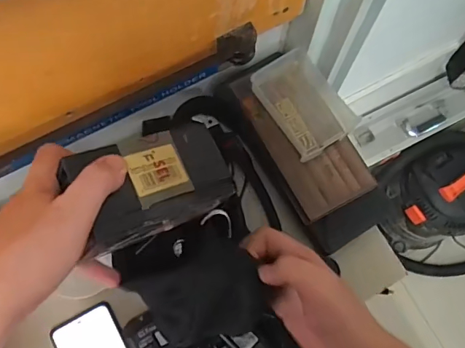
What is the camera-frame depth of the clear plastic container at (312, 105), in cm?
56.2
